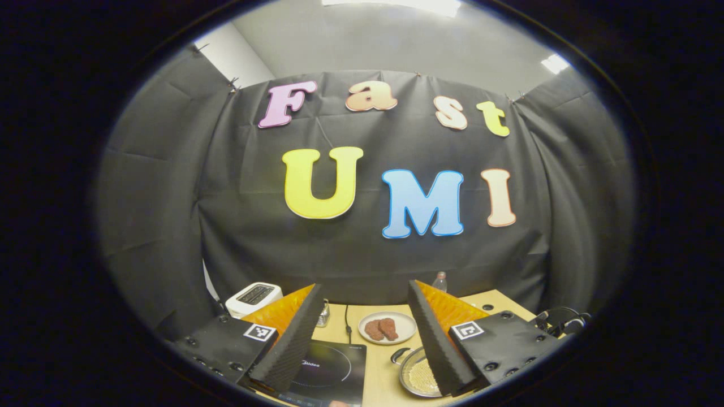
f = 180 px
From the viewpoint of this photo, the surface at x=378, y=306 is 699 mm away.
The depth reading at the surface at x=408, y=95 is 794 mm.
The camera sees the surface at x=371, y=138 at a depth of 756 mm.
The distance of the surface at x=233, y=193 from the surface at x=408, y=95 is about 1033 mm.
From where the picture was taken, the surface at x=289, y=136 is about 747 mm away.
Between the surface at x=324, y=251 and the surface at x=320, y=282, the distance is 161 mm.
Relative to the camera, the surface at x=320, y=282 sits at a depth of 704 mm.
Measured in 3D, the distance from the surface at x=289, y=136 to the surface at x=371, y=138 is 376 mm.
